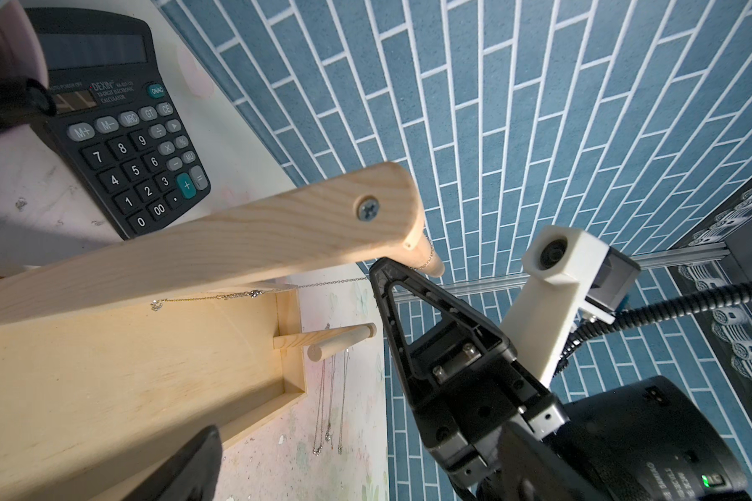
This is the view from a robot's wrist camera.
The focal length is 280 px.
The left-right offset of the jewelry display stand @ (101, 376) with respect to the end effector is 19.1 centimeters to the left.
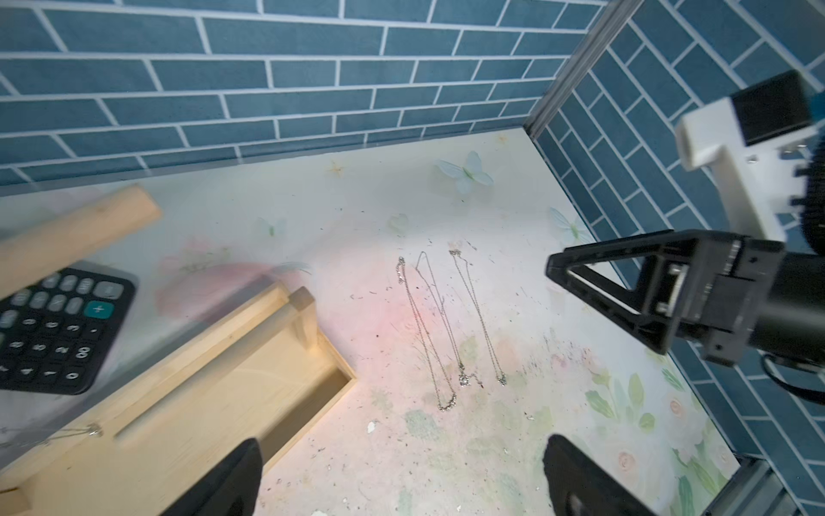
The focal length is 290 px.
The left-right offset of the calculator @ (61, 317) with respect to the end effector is 35.0 centimeters to the left.
